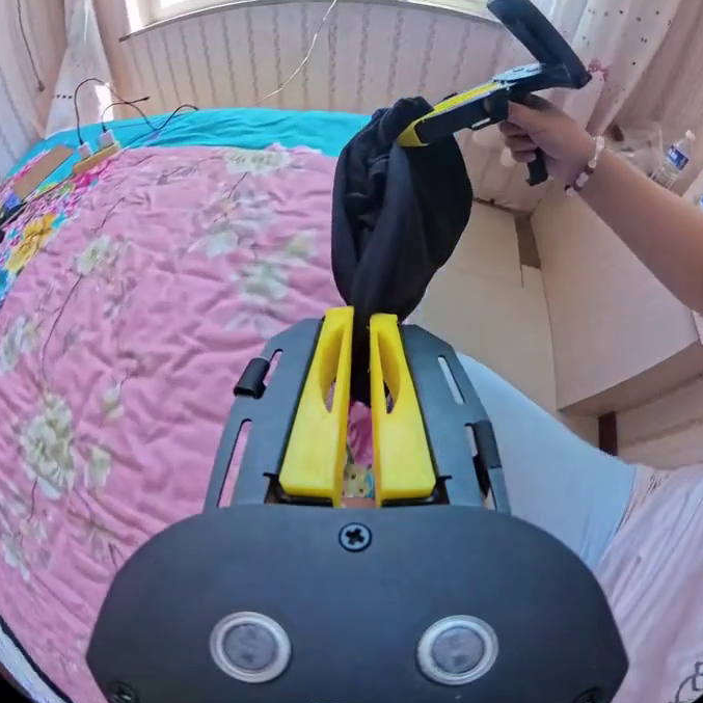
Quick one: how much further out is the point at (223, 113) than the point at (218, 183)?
0.130 m.
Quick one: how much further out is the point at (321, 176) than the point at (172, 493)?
0.253 m.
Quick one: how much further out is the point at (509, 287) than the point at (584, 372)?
0.370 m.
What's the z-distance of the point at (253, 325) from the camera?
0.472 m.
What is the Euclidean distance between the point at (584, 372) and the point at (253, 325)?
1.248 m.
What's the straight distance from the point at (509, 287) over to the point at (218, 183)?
1.388 m.
